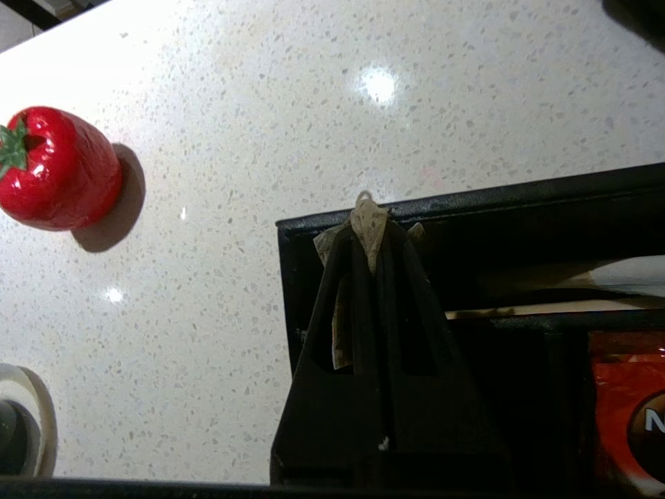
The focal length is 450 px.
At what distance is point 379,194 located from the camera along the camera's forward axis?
23.4cm

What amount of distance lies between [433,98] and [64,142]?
0.219 metres

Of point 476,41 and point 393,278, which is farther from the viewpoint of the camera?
point 476,41

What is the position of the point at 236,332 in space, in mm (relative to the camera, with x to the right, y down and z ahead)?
(-54, 47, 249)

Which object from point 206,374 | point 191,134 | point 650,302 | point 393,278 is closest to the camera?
point 393,278

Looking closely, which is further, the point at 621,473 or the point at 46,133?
the point at 46,133

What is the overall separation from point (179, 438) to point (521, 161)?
23.5 centimetres

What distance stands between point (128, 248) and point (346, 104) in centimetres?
17.2

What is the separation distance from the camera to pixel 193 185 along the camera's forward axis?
286mm

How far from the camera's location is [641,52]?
20.3cm

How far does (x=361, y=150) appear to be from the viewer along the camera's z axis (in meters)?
0.243

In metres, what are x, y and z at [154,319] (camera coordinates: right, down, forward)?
(-0.111, 0.044, 0.276)

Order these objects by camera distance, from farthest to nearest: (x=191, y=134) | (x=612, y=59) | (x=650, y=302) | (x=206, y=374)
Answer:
(x=191, y=134) > (x=206, y=374) > (x=612, y=59) > (x=650, y=302)

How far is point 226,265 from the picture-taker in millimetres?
262

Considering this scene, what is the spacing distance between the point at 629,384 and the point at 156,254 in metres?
0.258

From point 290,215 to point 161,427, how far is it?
0.143 meters

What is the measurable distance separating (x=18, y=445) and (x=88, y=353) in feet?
0.261

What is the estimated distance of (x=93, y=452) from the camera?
27.2 cm

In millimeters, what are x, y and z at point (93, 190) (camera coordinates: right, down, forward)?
(-153, -37, 283)

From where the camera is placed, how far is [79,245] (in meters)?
0.321

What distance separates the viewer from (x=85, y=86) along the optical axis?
1.172 ft

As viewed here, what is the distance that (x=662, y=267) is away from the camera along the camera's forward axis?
5.09 inches

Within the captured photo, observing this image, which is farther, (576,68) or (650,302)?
(576,68)
